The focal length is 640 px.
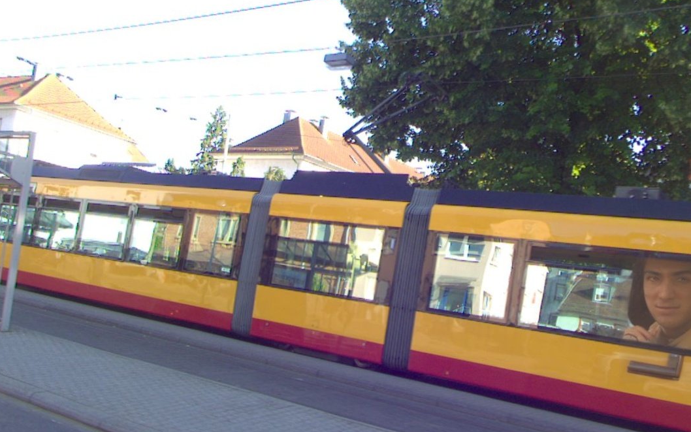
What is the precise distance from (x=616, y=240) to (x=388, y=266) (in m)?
3.68

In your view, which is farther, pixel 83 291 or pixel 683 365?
pixel 83 291

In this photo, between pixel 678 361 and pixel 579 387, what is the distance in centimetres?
134

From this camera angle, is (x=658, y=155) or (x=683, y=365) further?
(x=658, y=155)

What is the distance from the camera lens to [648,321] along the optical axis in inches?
345

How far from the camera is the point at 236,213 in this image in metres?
13.1

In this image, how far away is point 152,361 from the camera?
9.16 metres

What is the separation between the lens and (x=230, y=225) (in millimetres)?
16194

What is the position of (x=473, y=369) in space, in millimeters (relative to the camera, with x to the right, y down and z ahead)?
(2001, 2313, 9910)

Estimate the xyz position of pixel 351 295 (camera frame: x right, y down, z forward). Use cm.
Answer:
(12, 165, 1389)

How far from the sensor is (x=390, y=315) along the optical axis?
10.9 meters

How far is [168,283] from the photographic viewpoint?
539 inches

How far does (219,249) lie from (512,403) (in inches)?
257

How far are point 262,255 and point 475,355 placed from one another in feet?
15.5

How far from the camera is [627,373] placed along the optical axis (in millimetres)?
8792

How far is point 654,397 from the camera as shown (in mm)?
8571

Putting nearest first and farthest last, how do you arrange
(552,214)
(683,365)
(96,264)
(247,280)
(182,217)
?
(683,365), (552,214), (247,280), (96,264), (182,217)

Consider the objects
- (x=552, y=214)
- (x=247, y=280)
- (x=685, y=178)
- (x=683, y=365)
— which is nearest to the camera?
(x=683, y=365)

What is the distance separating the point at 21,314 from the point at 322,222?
613 cm

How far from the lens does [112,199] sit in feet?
49.6

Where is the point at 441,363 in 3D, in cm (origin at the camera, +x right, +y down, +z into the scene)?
(154, 227, 1021)

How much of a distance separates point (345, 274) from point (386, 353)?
12.8 feet

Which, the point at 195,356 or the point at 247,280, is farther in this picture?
the point at 247,280
